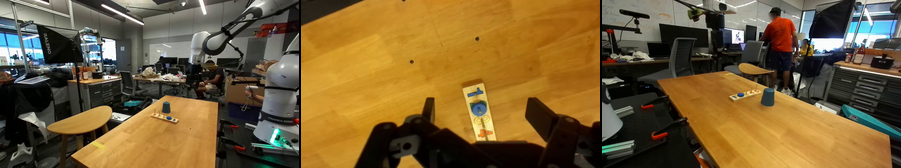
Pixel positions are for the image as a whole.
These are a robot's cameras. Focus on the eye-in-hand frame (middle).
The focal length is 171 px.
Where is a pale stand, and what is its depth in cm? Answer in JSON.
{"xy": [471, 99], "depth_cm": 43.3}
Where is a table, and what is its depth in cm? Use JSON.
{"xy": [371, 93], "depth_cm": 43.1}
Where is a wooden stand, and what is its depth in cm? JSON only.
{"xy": [477, 127], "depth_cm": 46.7}
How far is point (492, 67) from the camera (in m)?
0.41
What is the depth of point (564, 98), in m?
0.44
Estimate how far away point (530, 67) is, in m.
0.41
